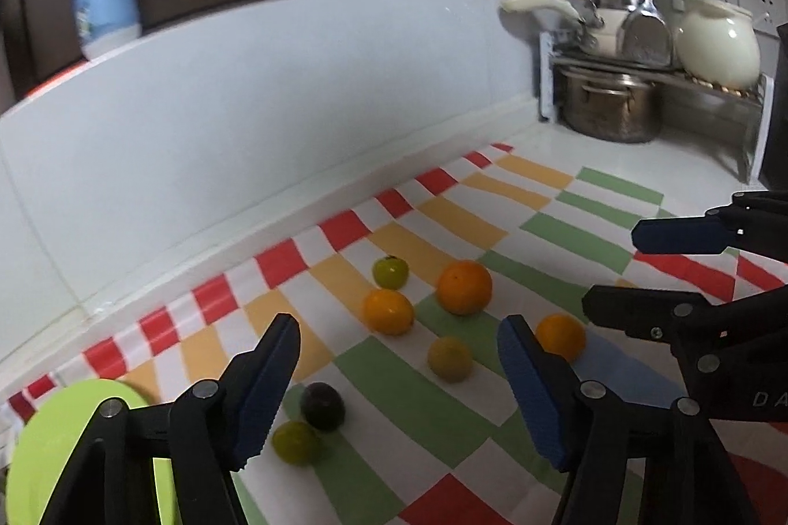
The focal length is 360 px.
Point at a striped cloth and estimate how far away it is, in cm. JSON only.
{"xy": [432, 486], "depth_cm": 15.4}
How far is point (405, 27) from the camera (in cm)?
36.6
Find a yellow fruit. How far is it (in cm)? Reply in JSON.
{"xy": [388, 311], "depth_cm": 24.1}
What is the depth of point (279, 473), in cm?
16.6
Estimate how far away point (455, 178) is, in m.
0.436
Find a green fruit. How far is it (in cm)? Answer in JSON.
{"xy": [391, 272], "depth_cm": 28.1}
